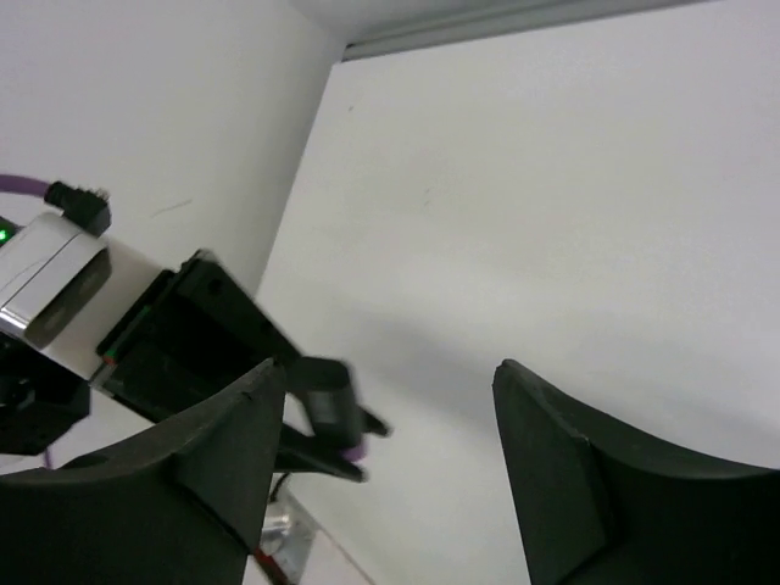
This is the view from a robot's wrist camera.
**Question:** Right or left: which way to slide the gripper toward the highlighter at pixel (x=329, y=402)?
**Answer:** Left.

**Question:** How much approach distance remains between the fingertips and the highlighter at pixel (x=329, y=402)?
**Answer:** 1.0 centimetres.

